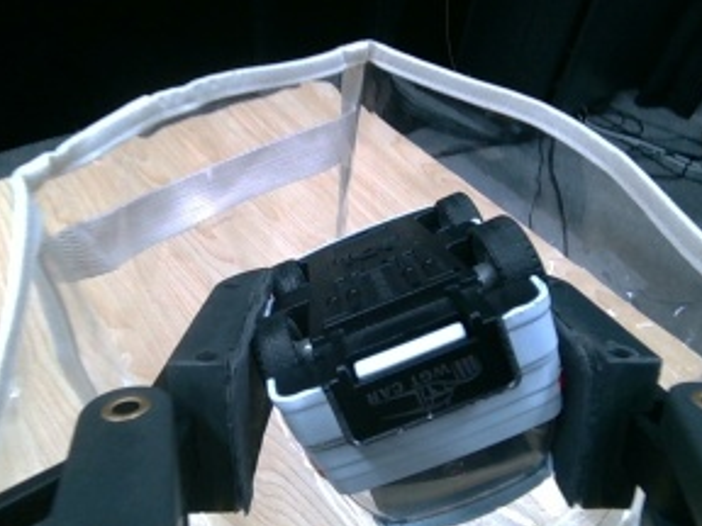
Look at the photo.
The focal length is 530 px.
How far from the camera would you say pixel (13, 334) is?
5.8 in
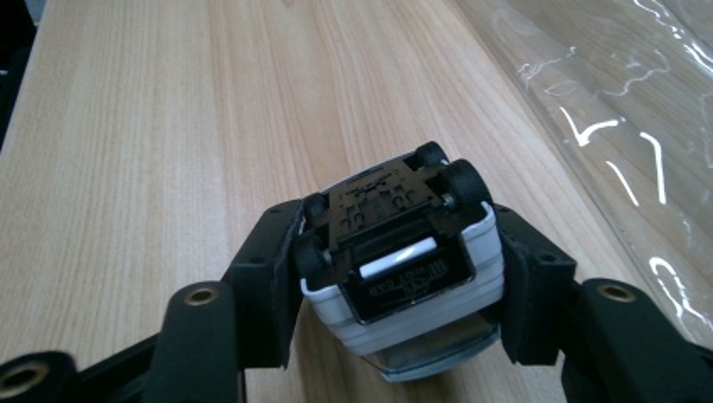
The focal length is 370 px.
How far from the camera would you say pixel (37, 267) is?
4.7 in
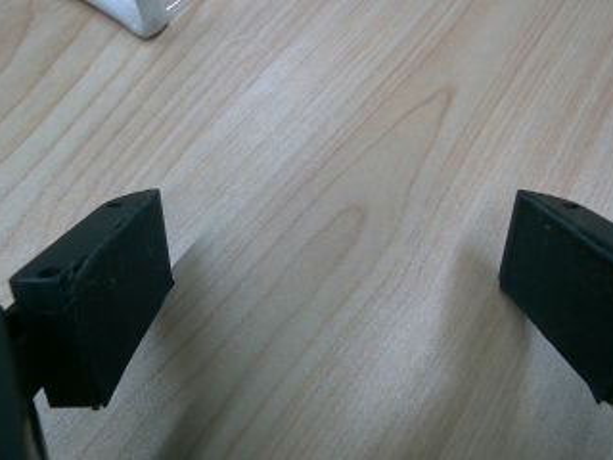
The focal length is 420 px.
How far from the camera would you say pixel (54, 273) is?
2.4 in
